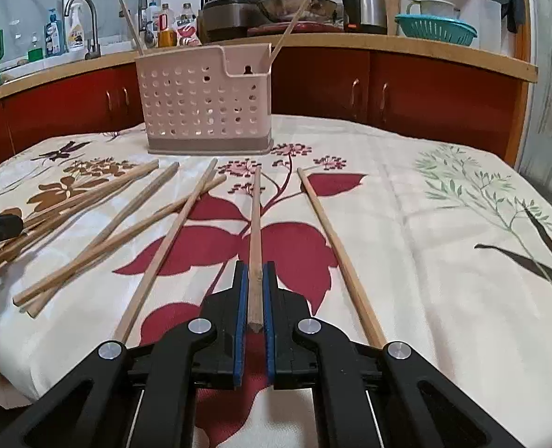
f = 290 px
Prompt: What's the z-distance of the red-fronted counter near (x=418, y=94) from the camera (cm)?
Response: 56.7

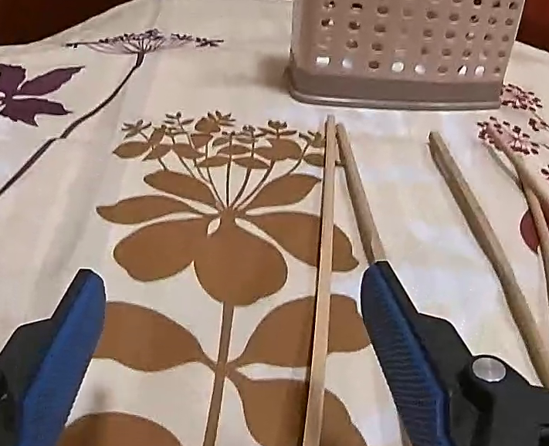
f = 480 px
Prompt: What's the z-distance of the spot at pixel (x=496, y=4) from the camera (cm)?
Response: 30.3

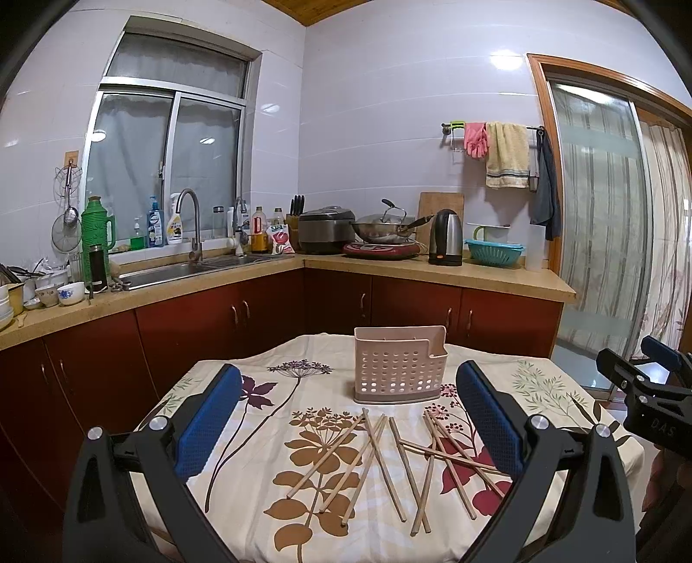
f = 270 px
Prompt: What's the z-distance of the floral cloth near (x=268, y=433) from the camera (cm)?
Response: 40.7

